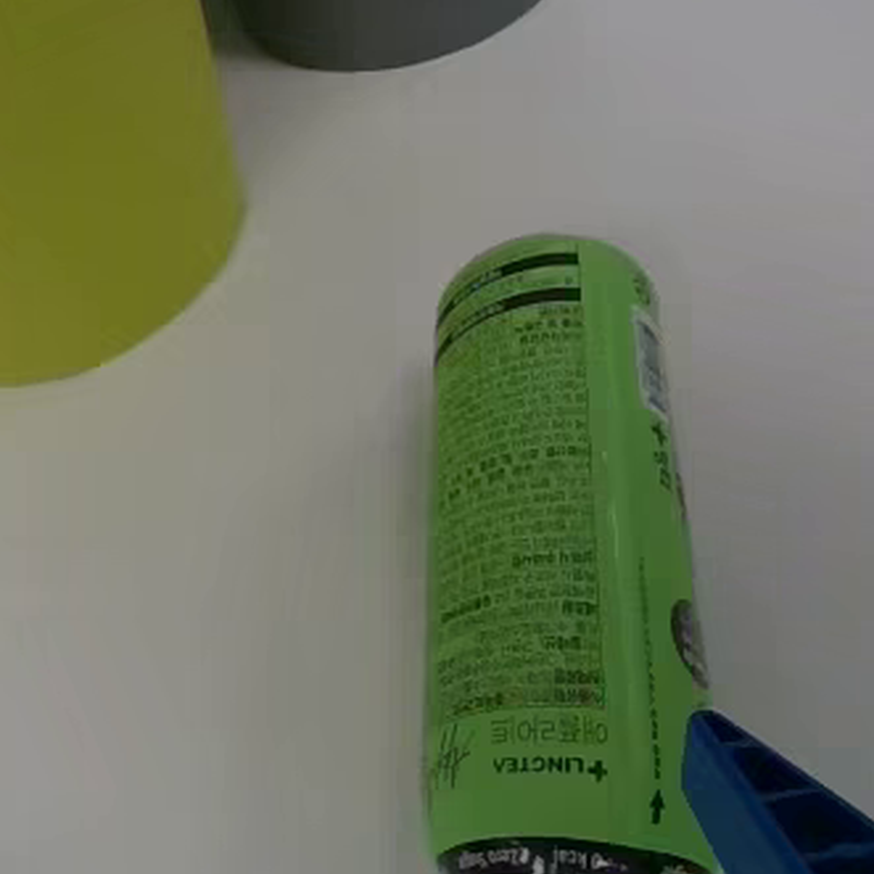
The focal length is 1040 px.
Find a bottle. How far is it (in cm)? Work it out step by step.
Location: (563, 587)
Endpoints: (425, 689), (705, 680)
Span in pixels = √((705 - 425)² + (689 - 680)²) = 280 px
True span ≈ 5.9 cm
Depth = focal length · true span / span in pixels = 1040 · 5.9 / 280 = 21.9 cm
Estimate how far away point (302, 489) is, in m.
0.326
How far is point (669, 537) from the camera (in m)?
0.233
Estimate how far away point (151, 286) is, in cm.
37.3
